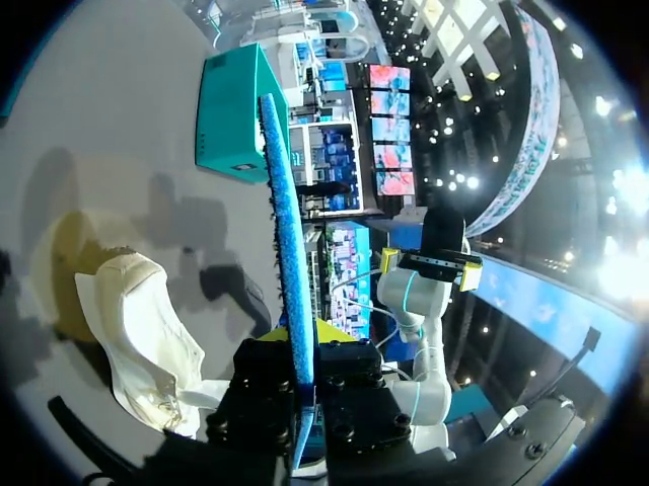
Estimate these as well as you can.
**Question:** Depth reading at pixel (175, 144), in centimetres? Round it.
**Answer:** 30

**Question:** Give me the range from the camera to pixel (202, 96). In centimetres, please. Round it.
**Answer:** 35

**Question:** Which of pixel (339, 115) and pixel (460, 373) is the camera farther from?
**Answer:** pixel (339, 115)

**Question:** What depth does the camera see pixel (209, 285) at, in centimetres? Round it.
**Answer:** 42

